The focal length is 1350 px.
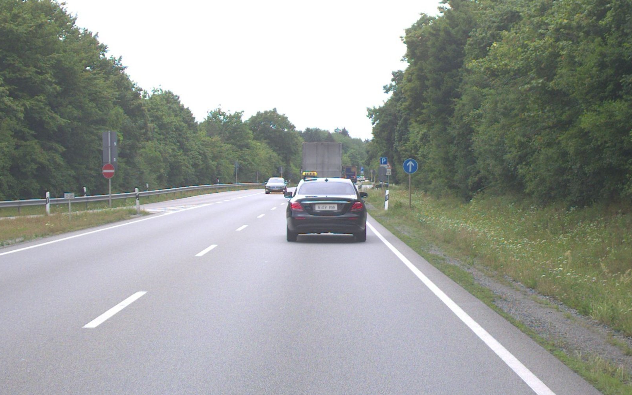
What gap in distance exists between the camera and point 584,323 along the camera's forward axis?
14.6 metres

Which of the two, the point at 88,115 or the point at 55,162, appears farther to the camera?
the point at 88,115

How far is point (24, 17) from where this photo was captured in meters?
74.7

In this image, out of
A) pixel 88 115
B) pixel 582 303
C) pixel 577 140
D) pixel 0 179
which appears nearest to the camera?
pixel 582 303

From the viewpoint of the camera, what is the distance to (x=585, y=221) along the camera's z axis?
1316 inches

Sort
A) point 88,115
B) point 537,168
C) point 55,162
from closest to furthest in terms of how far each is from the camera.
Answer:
point 537,168, point 55,162, point 88,115

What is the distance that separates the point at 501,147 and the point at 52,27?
36.2m

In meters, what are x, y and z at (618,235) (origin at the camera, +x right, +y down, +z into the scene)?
(6.20, 0.77, 27.68)

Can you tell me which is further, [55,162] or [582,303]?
[55,162]

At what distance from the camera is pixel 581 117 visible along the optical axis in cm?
3180

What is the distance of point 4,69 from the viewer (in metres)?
71.5

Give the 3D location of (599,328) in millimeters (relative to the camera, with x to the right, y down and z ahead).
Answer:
(2992, 1371, 14225)

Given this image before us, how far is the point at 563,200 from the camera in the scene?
1547 inches

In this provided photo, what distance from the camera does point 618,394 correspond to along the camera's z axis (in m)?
9.49

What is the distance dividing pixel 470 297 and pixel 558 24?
18254 mm

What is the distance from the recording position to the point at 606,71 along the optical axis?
2949 cm

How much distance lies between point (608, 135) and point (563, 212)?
294 inches

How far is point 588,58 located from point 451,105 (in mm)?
30089

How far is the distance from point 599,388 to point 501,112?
120 feet

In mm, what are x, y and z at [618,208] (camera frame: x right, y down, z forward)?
(7367, 263, 32879)

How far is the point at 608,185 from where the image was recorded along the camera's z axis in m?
33.7

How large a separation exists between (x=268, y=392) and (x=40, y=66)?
66924mm

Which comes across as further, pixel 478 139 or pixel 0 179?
pixel 0 179
